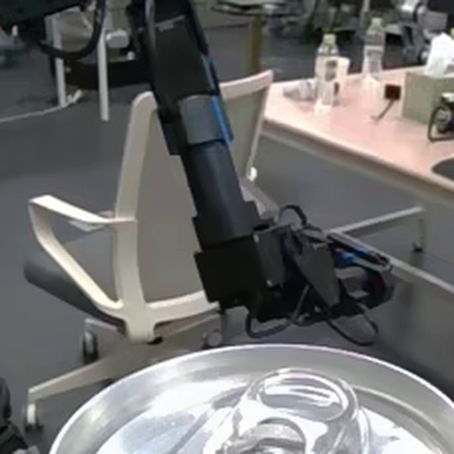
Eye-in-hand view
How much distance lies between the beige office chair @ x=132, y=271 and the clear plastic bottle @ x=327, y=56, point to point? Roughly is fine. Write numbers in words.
ninety-eight centimetres
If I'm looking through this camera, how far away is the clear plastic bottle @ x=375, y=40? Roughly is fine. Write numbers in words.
two hundred sixty-five centimetres
